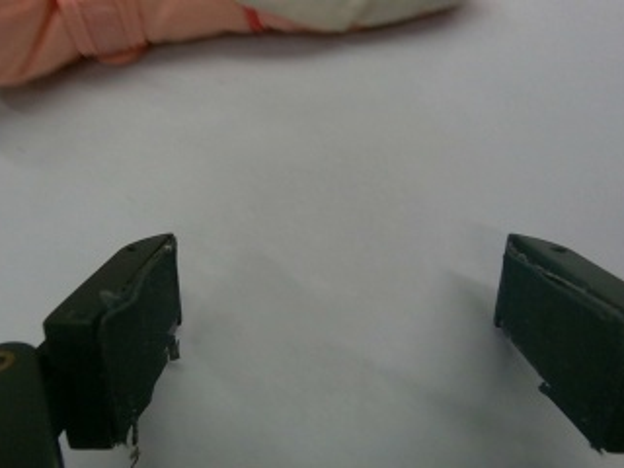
Query: Can you tell how far point (584, 234) is from the camera?
Result: I'd estimate 125 mm.
Query: What's the as-the-crow-flies distance from point (293, 320) to point (139, 186)?
Result: About 65 mm, straight-line.
Query: How far away does point (426, 82) sit from the point where this was shot?
Result: That's 151 mm.
Query: Can you tell how much farther the camera is from point (114, 147) than from point (293, 320)?
Result: 25 mm more distance.
